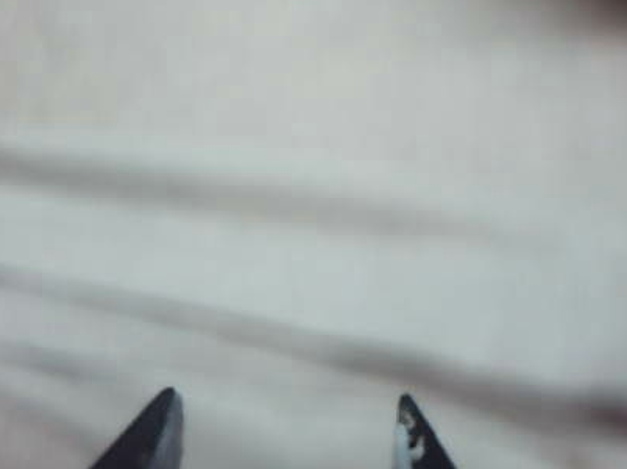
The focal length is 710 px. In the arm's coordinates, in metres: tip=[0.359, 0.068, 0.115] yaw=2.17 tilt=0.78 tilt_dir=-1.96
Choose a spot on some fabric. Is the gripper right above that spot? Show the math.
Fabric: at (295, 142)
Where the gripper would land: (486, 317)
Offset right in the image ≈ -0.053 m
Offset up in the image ≈ 0.042 m
Image right, in the arm's axes = (cos(yaw), sin(yaw)) = (cos(2.17), sin(2.17)) = (-0.564, 0.826)
Image up, in the arm's axes = (-sin(yaw), cos(yaw)) = (-0.826, -0.564)
Move = offset right × image right + offset up × image up = -0.053 × (-0.564, 0.826) + 0.042 × (-0.826, -0.564) = (-0.005, -0.067) m
New position = tip + move = (0.359, 0.068) + (-0.005, -0.067) = (0.354, 0.001) m
Distance to move = √((-0.005)² + (-0.067)²) = 0.067 m
Lined up (within 0.02 m)? 0.067 ≥ 0.02, so no
